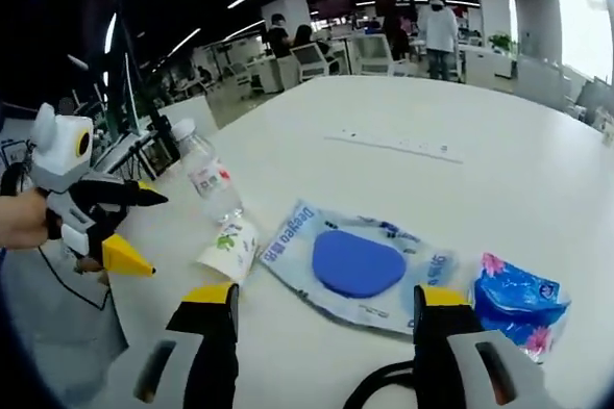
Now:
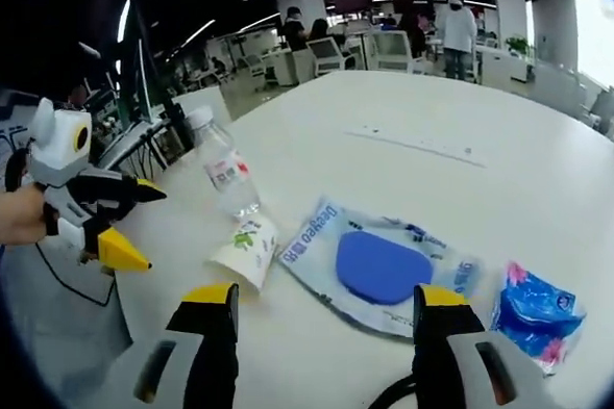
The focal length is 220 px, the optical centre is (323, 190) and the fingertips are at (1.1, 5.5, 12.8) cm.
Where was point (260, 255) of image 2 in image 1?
[241, 255]
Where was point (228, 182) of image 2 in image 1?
[211, 189]
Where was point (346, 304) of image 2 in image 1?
[322, 299]
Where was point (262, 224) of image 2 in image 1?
[242, 226]
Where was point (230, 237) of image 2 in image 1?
[214, 240]
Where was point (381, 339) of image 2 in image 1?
[356, 331]
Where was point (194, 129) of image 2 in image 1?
[179, 140]
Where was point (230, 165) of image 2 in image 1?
[213, 173]
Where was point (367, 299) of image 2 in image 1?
[342, 293]
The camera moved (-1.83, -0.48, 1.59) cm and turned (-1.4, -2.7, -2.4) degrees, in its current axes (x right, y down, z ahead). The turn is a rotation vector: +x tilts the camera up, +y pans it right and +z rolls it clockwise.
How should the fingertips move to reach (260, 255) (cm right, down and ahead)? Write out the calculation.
In image 1: (241, 255)
Lens distortion: too large to triangulate
Estimated depth: about 21.8 cm
Right of the camera: about -6.7 cm
Down from the camera: about 6.8 cm
Offset = (right, down, depth) - fingertips = (-6.7, 6.8, 21.8) - (1.1, 5.5, 12.8) = (-7.8, 1.3, 9.0) cm
Between the fingers? no
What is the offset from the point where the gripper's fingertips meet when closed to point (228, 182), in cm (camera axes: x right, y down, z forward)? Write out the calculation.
In image 1: (211, 189)
Lens distortion: small
With the camera's turn undone = (211, 189) rotated by (1.4, 2.7, 2.4) degrees = (224, 179)
Disparity in x = 224 - 228 = -4 px, too small to triangulate
Estimated depth: about 27.5 cm
Right of the camera: about -12.7 cm
Down from the camera: about -1.1 cm
Offset = (right, down, depth) - fingertips = (-12.7, -1.1, 27.5) - (1.1, 5.5, 12.8) = (-13.8, -6.6, 14.7) cm
Between the fingers? no
